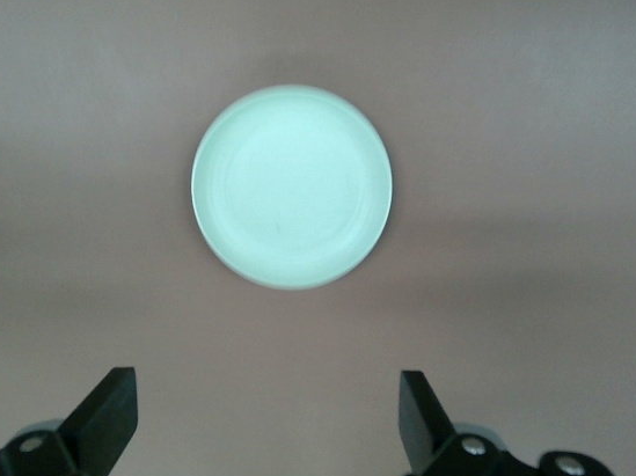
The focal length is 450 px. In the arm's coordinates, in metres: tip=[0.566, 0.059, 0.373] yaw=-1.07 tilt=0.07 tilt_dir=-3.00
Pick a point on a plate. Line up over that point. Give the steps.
Plate: pixel (292, 175)
Spot straight below the gripper: (296, 213)
Error right in the image ≈ -0.004 m
Error up in the image ≈ 0.044 m
Image right, in the arm's axes = (cos(yaw), sin(yaw)) = (cos(-1.07), sin(-1.07)) = (0.480, -0.877)
Image up, in the arm's axes = (-sin(yaw), cos(yaw)) = (0.877, 0.480)
Move = error right × image right + error up × image up = -0.004 × (0.480, -0.877) + 0.044 × (0.877, 0.480) = (0.037, 0.025) m
New position = tip + move = (0.566, 0.059) + (0.037, 0.025) = (0.603, 0.084) m
Length of the move = √(0.037² + 0.025²) = 0.045 m
Lined up before the move (within 0.02 m)? 0.045 ≥ 0.02, so no
